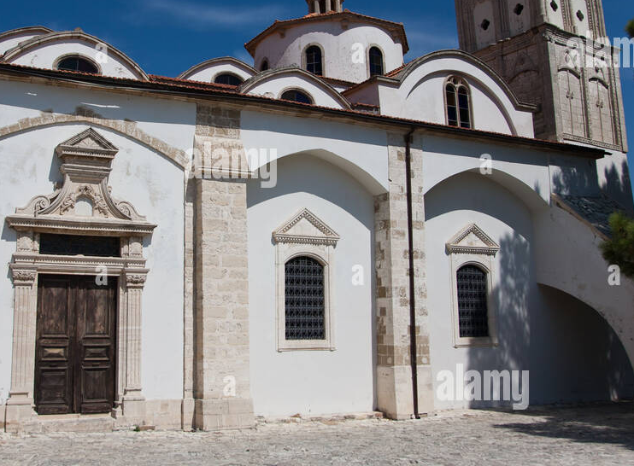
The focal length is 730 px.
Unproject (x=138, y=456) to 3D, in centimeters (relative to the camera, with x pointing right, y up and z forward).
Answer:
(-217, -271, 880)

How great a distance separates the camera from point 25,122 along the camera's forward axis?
10.7 meters

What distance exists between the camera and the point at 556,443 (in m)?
10.8

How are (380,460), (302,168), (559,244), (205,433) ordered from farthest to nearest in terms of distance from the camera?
(559,244) → (302,168) → (205,433) → (380,460)

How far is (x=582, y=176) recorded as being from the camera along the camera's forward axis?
56.8 feet

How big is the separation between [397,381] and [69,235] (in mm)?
6332

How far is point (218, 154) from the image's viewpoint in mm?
12136

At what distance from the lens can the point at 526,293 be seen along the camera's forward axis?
53.3 ft

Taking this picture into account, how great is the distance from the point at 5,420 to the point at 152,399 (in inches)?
85.6

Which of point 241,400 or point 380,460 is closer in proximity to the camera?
point 380,460

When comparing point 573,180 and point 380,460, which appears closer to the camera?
point 380,460

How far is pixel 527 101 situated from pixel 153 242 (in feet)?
49.3

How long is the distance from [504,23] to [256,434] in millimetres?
17435

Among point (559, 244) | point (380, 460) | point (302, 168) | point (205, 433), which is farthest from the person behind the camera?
point (559, 244)

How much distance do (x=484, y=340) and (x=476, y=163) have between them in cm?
360

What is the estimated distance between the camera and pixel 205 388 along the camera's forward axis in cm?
1125

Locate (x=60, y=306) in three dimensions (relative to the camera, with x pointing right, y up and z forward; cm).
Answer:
(-388, -112, 1075)

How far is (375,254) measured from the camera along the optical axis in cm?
1414

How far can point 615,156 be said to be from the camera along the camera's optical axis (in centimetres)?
1959

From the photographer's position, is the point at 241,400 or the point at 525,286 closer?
the point at 241,400

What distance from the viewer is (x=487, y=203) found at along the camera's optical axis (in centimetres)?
1604

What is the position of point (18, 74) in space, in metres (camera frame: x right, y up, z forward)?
(-4.51, 2.40, 10.56)

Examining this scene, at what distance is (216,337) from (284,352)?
5.59 ft
